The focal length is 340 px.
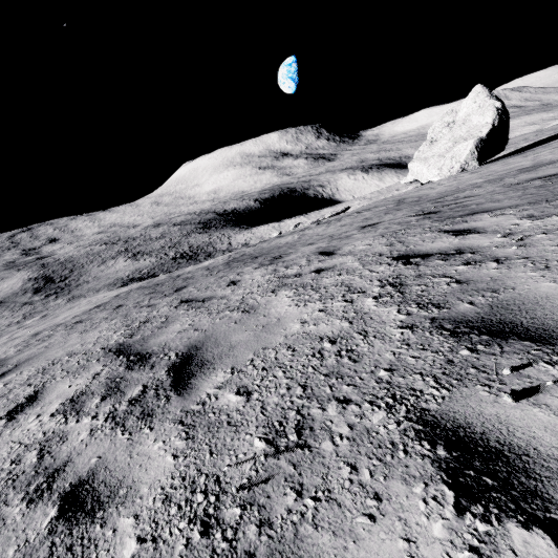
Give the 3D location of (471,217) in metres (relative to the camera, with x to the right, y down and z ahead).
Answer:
(2.98, -0.96, 5.45)

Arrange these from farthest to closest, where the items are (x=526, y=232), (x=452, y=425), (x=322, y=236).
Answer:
(x=322, y=236) → (x=526, y=232) → (x=452, y=425)

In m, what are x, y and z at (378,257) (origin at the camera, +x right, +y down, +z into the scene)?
(1.38, -0.30, 4.83)

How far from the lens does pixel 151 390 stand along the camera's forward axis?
2865 millimetres

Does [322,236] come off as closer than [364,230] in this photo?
No

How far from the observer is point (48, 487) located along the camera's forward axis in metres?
1.98

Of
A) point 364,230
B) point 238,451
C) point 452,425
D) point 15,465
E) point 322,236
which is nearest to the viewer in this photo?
point 452,425

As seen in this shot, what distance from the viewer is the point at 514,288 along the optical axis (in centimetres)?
281

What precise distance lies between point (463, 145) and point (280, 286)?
24574 millimetres

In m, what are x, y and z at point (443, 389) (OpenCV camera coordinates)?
(0.89, 0.61, 1.90)

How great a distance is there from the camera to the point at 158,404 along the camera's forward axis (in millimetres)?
2590

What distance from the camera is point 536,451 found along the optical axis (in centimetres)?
142

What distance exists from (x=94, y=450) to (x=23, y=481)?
0.46 metres

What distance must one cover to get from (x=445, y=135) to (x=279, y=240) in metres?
18.4

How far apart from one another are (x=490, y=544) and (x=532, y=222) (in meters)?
4.32

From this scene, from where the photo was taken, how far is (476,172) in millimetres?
18472

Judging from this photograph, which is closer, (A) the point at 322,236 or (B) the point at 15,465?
(B) the point at 15,465

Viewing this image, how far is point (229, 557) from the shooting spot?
128 centimetres

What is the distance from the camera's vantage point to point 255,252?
49.9 ft

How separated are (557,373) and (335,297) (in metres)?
2.15

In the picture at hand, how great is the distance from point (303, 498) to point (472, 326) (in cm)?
169

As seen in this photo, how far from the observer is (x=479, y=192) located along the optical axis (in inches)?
372

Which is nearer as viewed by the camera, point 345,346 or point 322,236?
point 345,346
